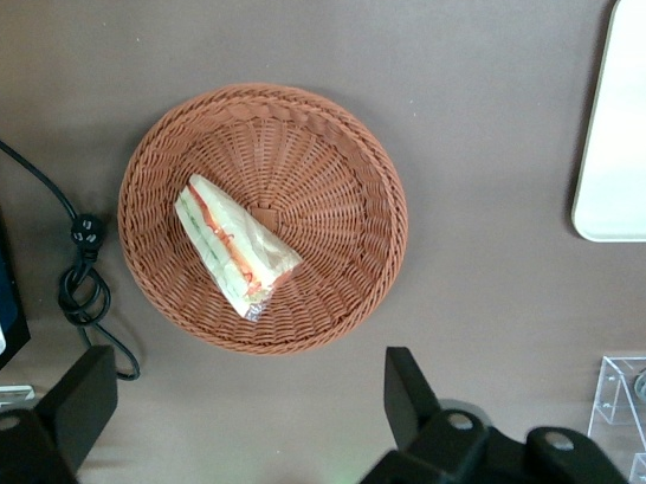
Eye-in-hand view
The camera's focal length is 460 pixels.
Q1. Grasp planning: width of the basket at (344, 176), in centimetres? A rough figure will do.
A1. 29

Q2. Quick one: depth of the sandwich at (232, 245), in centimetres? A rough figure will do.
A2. 43

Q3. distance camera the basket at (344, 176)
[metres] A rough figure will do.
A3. 0.49

